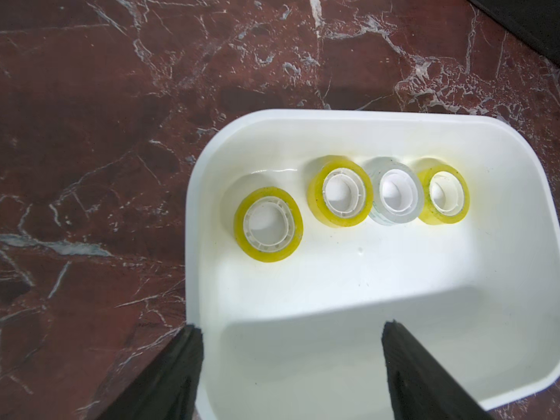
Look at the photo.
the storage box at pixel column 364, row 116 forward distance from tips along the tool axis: 10 cm
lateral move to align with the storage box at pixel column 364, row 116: Right by 4 cm
